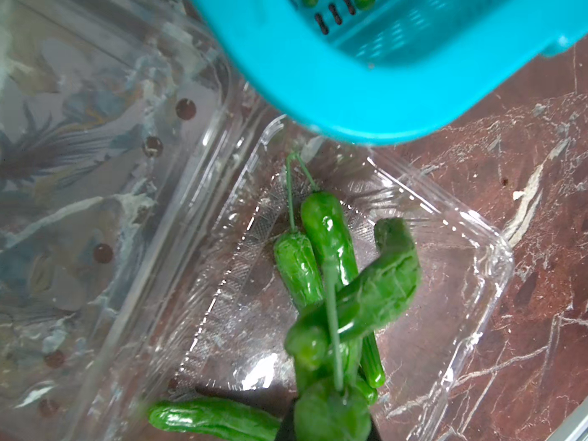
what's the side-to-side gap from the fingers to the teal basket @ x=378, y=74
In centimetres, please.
Right 1.0 cm.

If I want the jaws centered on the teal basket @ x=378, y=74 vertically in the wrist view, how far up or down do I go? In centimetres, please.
Up 9.1 cm.

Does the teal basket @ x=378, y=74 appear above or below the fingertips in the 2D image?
Above.

